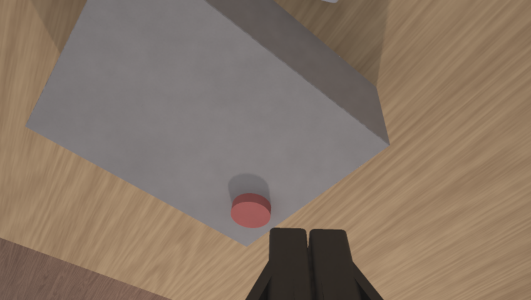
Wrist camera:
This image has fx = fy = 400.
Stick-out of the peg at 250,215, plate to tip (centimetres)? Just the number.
0.8
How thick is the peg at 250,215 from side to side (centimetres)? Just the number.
2.9
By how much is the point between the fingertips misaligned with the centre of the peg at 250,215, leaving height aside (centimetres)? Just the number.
13.2
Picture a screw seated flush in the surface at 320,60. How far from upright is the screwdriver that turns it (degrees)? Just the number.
90
